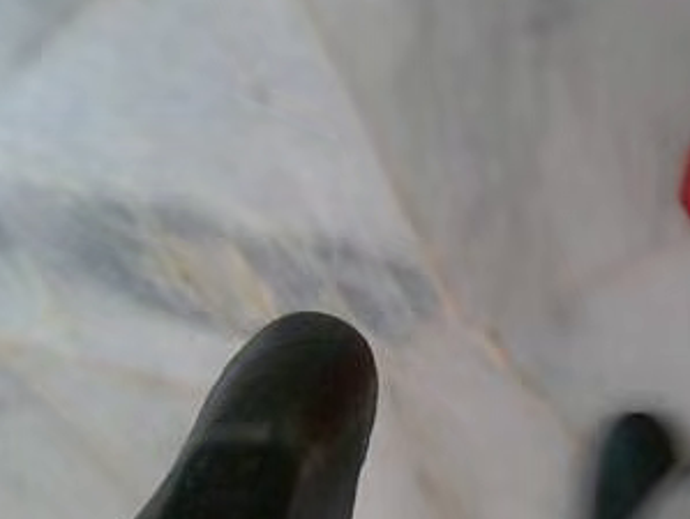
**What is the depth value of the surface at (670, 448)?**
~60.3 centimeters

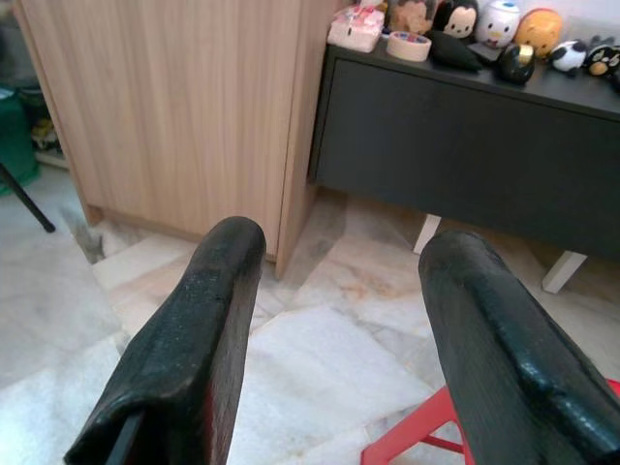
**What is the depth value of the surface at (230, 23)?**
~67.6 centimeters

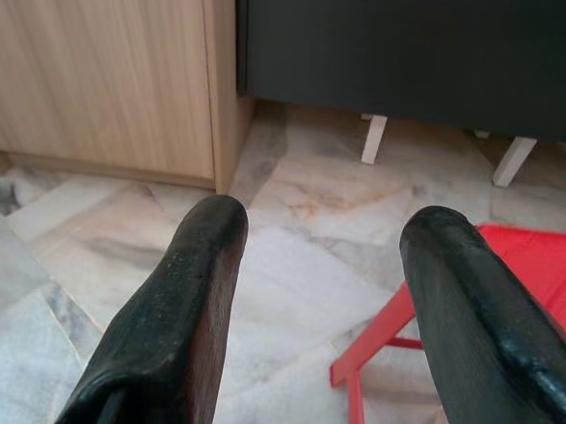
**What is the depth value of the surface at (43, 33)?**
~71.3 centimeters

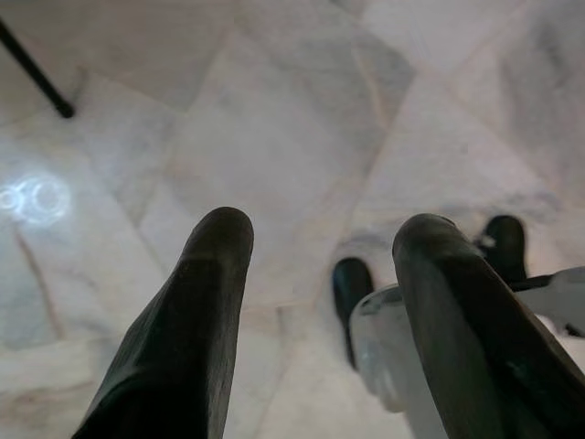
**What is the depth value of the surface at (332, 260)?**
~64.0 centimeters

